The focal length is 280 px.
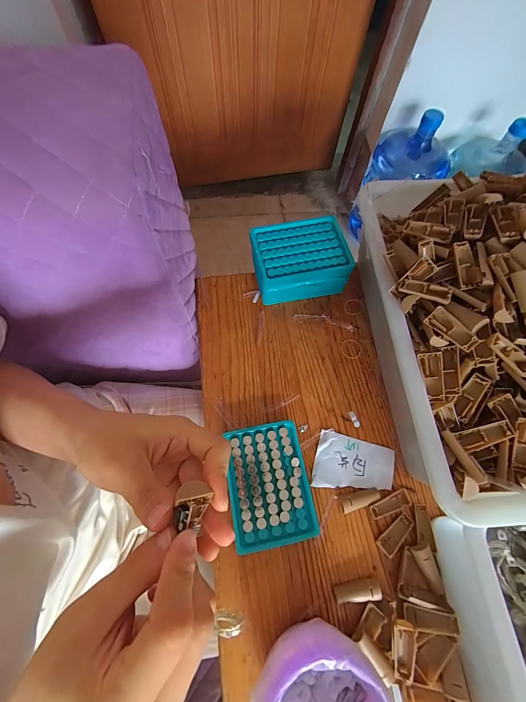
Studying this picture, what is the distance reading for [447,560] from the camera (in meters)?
0.316

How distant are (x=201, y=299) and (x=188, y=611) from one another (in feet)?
1.277

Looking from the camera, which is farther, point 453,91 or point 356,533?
point 453,91

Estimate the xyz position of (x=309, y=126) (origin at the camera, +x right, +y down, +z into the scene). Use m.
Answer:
(0.178, -0.855, 1.083)

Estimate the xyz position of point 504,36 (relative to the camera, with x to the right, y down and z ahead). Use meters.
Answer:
(0.583, -0.759, 0.687)

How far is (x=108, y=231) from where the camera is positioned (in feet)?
0.804

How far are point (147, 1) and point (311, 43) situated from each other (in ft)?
1.474

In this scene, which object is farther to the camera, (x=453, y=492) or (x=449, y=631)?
(x=449, y=631)

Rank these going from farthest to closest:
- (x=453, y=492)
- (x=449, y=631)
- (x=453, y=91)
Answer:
1. (x=453, y=91)
2. (x=449, y=631)
3. (x=453, y=492)

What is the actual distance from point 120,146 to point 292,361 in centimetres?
30.8

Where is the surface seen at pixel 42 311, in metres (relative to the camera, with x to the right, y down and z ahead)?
(-0.242, -0.043, 0.312)

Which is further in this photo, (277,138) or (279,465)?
(277,138)

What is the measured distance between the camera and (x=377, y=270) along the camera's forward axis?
34.4 cm

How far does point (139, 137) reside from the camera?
0.251 metres

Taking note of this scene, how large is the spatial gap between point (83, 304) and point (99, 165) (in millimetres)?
143

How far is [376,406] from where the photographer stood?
1.302 ft

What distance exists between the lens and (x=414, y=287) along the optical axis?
301mm

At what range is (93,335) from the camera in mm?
358

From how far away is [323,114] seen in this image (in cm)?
106.3

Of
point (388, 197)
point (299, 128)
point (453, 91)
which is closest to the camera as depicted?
point (388, 197)

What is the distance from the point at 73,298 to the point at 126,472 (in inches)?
8.81

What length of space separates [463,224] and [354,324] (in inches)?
7.16

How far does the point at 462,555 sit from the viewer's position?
0.308 meters
